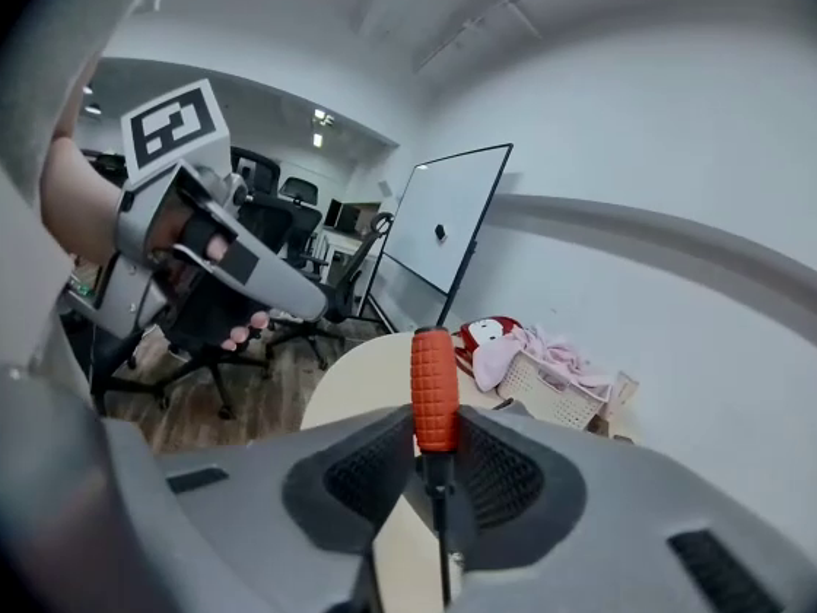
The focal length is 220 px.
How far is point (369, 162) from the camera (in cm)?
406.1
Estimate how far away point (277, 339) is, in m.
1.310
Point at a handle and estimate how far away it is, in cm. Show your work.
Location: (435, 384)
Endpoints: (412, 389), (457, 389)
Apparent span = 457 - 412 = 45 px
Physical span: about 2.3 cm
Depth = focal length * physical span / apparent span = 220 * 2.3 / 45 = 11.2 cm
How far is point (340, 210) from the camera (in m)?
3.689
